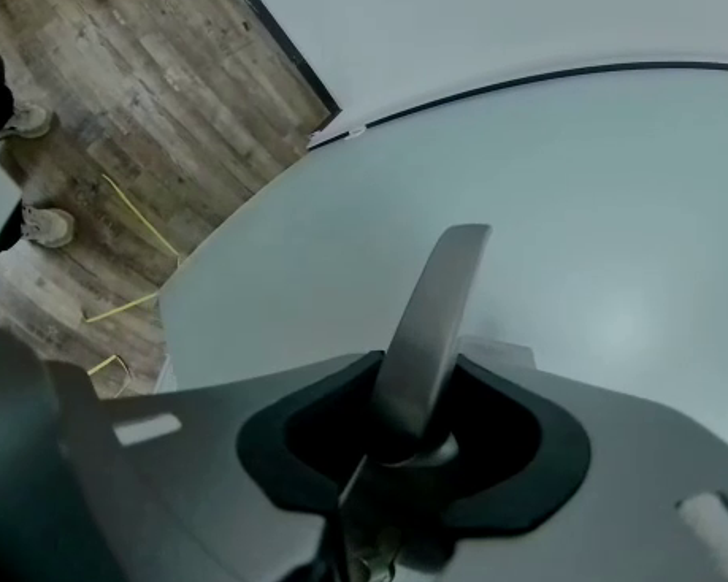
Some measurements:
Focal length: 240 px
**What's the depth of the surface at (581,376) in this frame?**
About 6.2 inches.

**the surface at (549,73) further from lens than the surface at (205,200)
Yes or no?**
No

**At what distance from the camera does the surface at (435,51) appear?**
18.6 inches.

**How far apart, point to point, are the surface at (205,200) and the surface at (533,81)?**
43.4 inches or so.

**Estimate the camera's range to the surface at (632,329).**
Looks like 5.4 inches.

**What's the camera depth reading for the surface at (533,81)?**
13.5 inches from the camera.

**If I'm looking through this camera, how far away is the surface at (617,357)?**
Roughly 5.5 inches.

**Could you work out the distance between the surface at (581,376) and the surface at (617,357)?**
I'd say 1.5 inches.

